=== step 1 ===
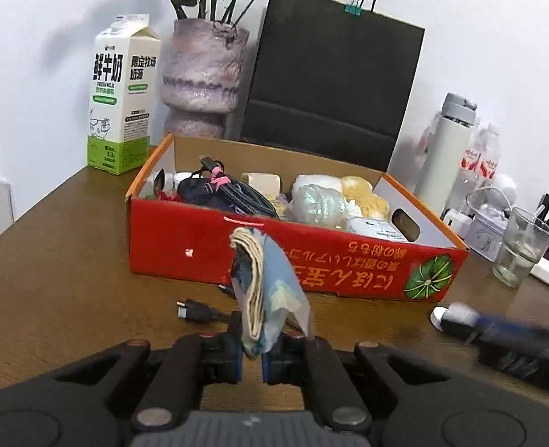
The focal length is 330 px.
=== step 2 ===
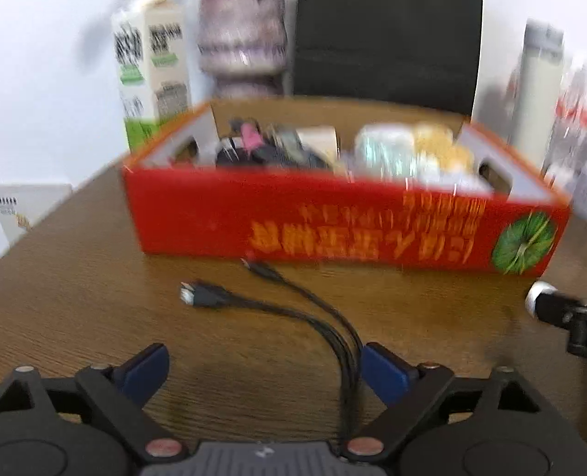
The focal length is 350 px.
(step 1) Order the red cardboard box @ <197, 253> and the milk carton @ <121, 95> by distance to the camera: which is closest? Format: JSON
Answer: {"estimate": "red cardboard box"}
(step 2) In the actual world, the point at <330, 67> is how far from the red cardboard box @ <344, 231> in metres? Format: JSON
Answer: {"estimate_m": 0.31}
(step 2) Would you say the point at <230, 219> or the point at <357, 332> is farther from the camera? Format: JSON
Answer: {"estimate": "point at <230, 219>"}
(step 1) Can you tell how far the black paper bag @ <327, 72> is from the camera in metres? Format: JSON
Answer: {"estimate_m": 0.48}
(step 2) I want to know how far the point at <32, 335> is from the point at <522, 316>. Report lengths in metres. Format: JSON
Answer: {"estimate_m": 0.33}
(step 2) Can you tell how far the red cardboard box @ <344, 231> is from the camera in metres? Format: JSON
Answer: {"estimate_m": 0.22}
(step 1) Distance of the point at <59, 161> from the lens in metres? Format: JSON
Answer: {"estimate_m": 0.63}
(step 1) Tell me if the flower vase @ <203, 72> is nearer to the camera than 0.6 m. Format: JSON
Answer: {"estimate": true}
